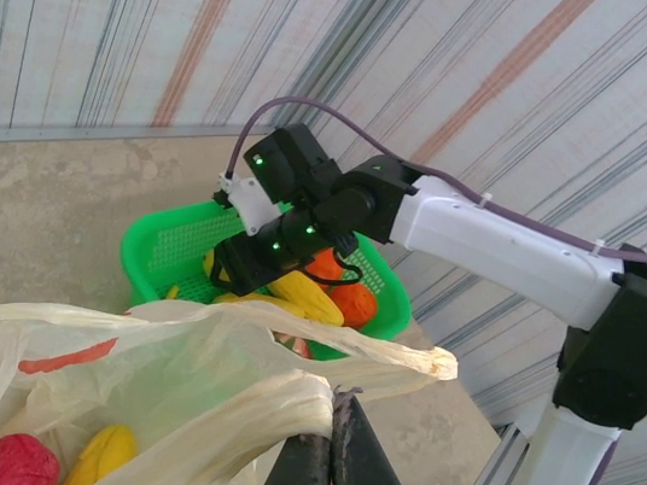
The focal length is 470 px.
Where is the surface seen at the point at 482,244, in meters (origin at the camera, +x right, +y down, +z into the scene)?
(0.131, 0.002, 0.389)

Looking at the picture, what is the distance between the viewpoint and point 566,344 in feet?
1.31

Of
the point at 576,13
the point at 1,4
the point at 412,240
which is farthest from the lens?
the point at 576,13

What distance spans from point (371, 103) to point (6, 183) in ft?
2.00

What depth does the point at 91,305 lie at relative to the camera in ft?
1.70

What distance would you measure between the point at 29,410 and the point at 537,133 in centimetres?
74.5

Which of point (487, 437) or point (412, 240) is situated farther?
point (487, 437)

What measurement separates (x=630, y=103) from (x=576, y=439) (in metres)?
0.49

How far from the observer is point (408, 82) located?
84.2 cm

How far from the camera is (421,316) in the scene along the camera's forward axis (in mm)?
912

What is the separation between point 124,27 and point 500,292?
0.70 metres

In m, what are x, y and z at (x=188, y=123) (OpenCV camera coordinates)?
(-0.238, -0.210, 0.836)

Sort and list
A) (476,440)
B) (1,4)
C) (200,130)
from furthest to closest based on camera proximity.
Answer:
(200,130) → (476,440) → (1,4)

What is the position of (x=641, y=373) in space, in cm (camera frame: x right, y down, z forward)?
(23.8, 9.8, 34.7)

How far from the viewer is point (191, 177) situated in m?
0.73

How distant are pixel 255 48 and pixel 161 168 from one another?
10.18 inches

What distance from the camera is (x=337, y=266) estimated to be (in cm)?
70.1

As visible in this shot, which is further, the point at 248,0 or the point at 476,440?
the point at 476,440

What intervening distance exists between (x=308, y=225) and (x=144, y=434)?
24.0 centimetres

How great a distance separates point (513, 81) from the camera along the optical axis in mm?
739

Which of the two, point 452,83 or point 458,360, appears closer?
point 452,83

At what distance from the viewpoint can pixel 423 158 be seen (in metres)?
0.84

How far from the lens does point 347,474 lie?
6.4 cm
